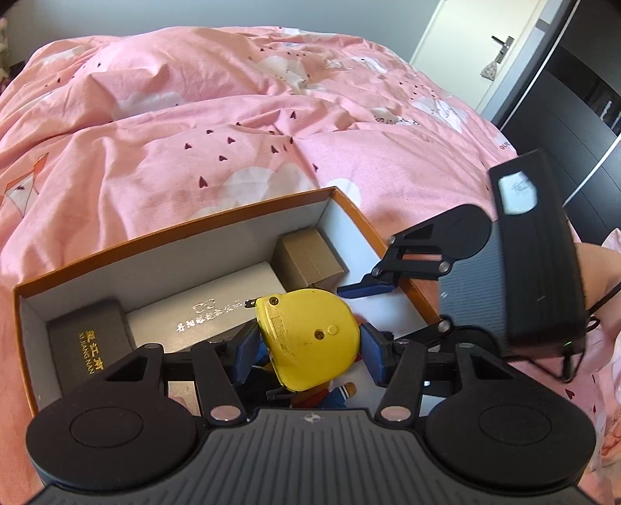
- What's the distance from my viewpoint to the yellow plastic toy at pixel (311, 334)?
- about 13.1 centimetres
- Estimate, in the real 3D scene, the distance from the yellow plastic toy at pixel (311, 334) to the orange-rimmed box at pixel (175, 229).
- about 11.2 centimetres
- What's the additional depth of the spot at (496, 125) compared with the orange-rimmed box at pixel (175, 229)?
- about 130.1 centimetres
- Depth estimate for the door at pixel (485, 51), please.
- about 125.2 centimetres
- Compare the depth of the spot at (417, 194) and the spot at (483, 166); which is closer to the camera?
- the spot at (417, 194)
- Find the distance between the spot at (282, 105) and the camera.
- about 40.5 centimetres
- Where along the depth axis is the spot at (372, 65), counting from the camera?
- about 79.7 centimetres
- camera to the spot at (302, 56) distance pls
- about 57.3 centimetres
